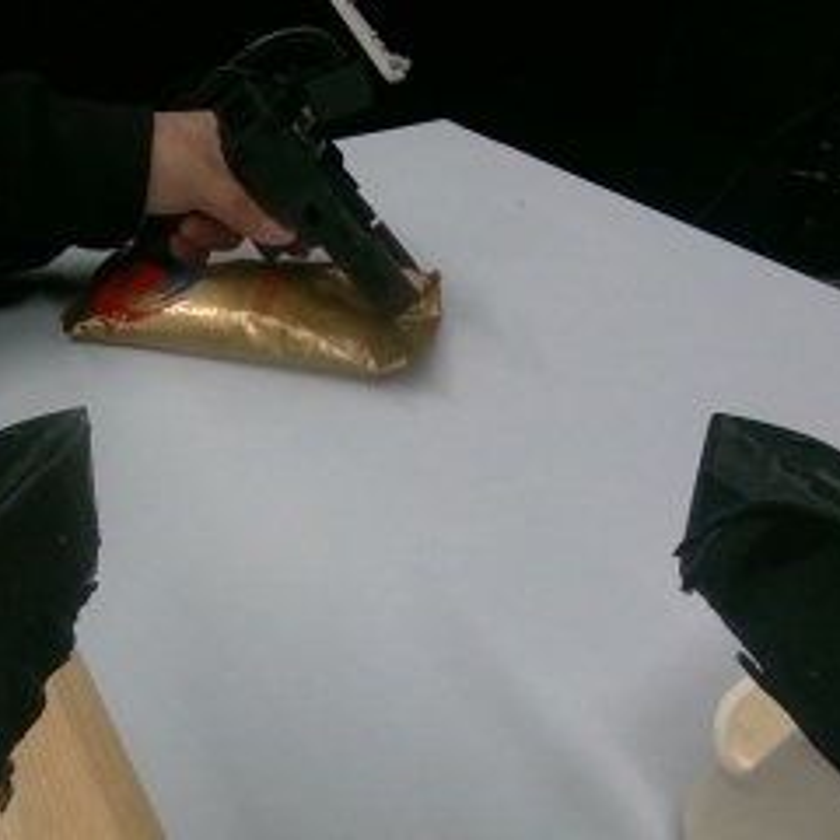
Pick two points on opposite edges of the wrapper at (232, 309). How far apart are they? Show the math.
Actual size ~ 19.2 cm
Endpoints: (80, 297), (435, 327)
Size in pixels = sqrt((435 - 80)**2 + (327 - 297)**2) = 356 px
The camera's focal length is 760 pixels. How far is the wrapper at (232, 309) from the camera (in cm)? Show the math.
Depth = focal length * actual size / size in pixels = 760 * 19.2 / 356 = 41.0 cm
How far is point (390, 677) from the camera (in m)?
0.25
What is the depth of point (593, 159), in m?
1.67
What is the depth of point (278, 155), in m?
0.35
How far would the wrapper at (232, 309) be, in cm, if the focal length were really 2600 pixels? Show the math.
Depth = focal length * actual size / size in pixels = 2600 * 19.2 / 356 = 140.2 cm
